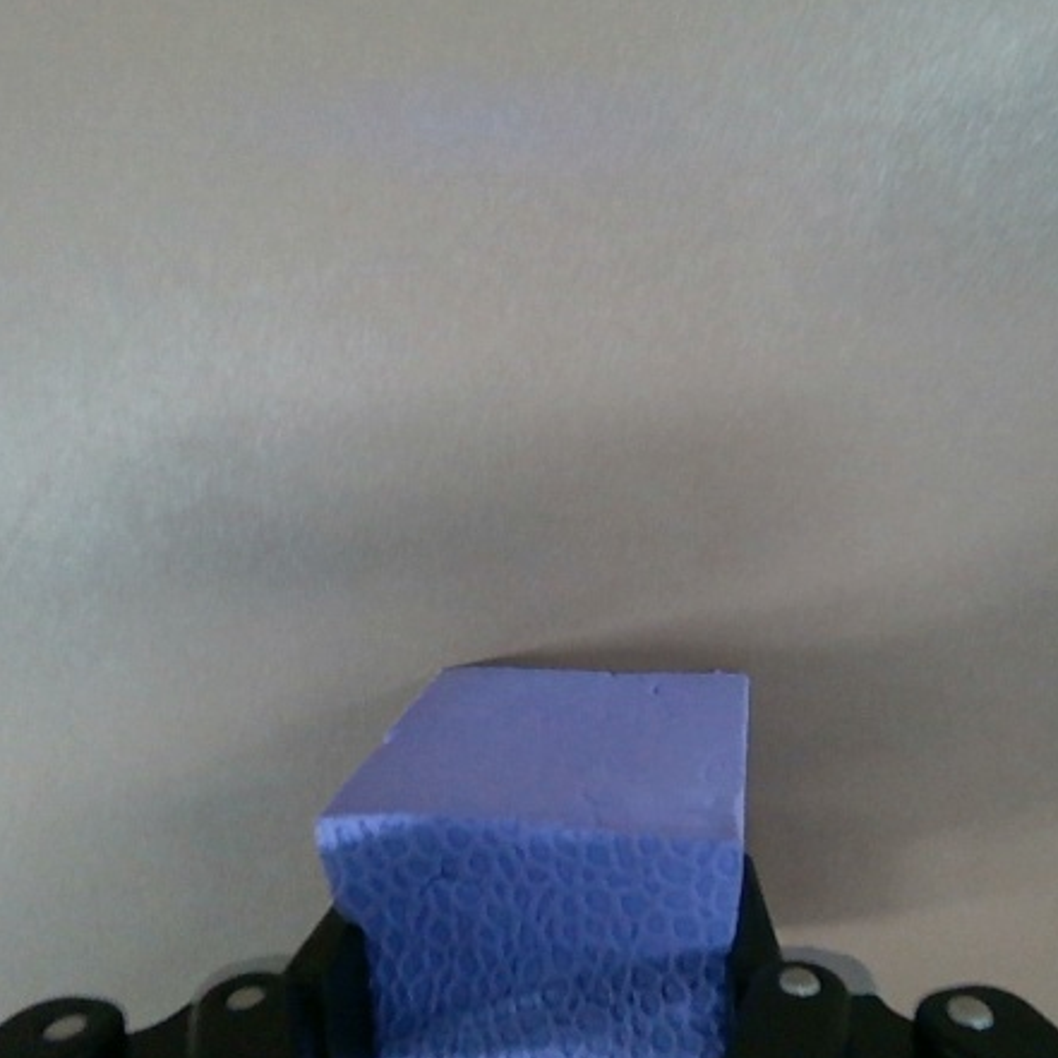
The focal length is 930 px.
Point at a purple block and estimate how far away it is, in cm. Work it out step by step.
Location: (533, 850)
Opposite edges: (335, 893), (735, 903)
Size in pixels = √((735 − 335)² + (903 − 893)²) = 400 px
True size ≈ 5.4 cm
Depth = focal length × true size / size in pixels = 930 × 5.4 / 400 = 12.6 cm
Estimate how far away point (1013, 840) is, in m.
0.181
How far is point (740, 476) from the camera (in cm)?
16.8
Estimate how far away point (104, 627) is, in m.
0.190
